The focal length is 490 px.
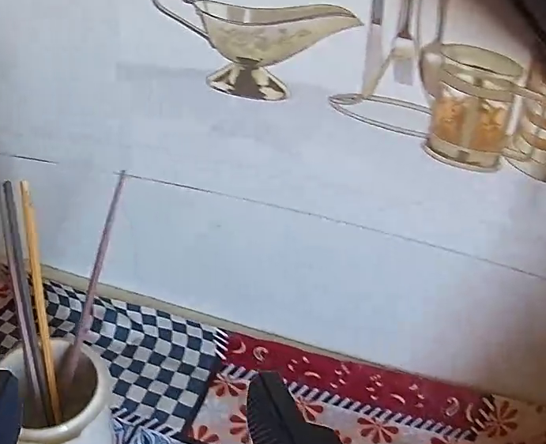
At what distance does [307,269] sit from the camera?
0.38 metres

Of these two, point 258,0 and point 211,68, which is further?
point 211,68

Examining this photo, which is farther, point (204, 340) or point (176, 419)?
point (204, 340)

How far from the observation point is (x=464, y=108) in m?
0.28

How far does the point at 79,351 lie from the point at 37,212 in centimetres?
17.4

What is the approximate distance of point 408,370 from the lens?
40.3 cm

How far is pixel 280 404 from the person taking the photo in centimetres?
10.6

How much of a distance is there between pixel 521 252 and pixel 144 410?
33.0cm

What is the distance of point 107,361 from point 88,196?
15.8 centimetres

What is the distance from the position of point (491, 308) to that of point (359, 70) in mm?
201

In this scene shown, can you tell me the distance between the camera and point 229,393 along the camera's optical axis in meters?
0.41

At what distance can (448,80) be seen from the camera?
27.6 cm

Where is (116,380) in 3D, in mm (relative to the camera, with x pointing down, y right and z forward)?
(144, -138, 409)

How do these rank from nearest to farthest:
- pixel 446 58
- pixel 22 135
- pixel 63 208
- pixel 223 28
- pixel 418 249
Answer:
pixel 446 58 < pixel 223 28 < pixel 418 249 < pixel 22 135 < pixel 63 208

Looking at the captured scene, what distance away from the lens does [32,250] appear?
0.32m

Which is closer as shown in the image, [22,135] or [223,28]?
[223,28]

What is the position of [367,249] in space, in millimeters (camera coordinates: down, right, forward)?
(19, 70, 355)

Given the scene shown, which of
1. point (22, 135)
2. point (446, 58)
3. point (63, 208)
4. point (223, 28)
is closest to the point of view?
point (446, 58)

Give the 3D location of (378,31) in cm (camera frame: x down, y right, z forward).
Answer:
(-11.2, 6.8, 27.3)

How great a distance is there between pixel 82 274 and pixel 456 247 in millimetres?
347

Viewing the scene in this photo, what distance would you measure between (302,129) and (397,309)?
15.9 cm

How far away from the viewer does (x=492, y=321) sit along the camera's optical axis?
13.92 inches

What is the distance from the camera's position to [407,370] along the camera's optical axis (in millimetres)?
403
